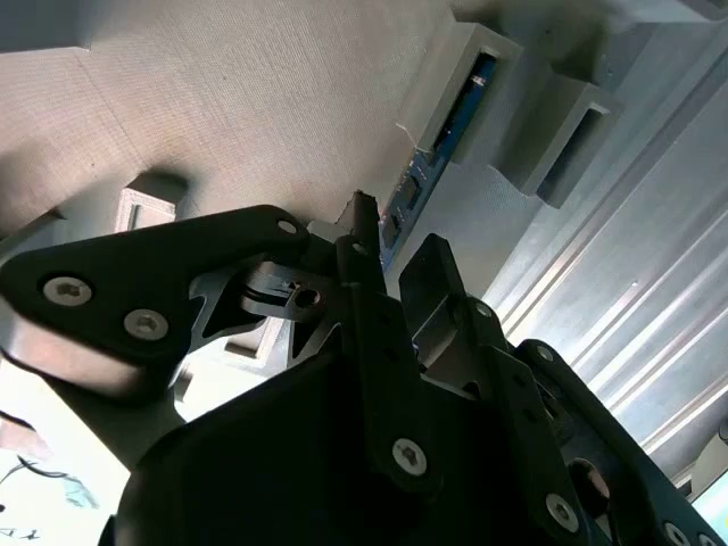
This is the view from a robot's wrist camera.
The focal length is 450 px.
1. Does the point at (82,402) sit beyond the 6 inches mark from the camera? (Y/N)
N
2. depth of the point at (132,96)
5.6 inches.
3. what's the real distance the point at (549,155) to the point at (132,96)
Close to 5.1 inches.
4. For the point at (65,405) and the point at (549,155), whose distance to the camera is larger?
It would be the point at (549,155).
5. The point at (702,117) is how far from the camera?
I'd say 6.2 inches.
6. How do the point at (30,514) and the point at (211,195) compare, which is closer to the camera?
The point at (211,195) is nearer.
